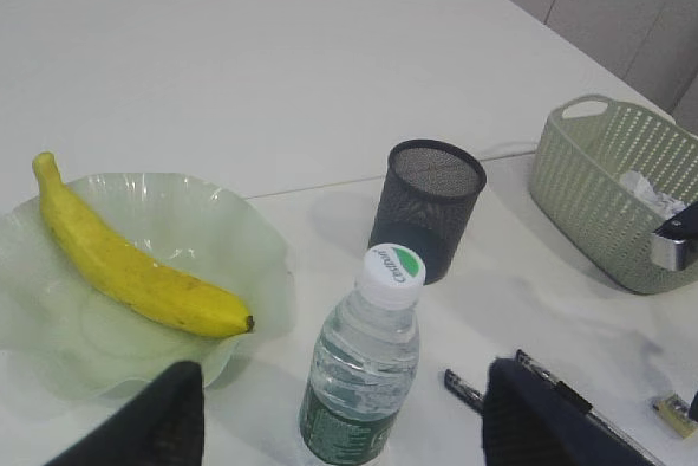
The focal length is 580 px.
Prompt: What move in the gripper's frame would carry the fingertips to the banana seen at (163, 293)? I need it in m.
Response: 0.128 m left, 0.110 m down and 0.281 m forward

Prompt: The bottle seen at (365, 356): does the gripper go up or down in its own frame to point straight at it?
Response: down

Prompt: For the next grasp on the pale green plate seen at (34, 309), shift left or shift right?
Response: left

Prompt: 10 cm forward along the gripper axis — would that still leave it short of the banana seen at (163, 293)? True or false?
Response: true

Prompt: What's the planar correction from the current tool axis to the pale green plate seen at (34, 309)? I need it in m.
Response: 0.219 m left and 0.119 m down

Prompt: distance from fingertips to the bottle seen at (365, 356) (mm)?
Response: ~181 mm

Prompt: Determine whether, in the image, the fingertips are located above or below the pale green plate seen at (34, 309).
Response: below

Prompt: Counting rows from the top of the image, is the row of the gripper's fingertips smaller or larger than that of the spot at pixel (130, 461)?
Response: smaller

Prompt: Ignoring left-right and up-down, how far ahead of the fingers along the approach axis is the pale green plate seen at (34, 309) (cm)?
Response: ~27.4 cm

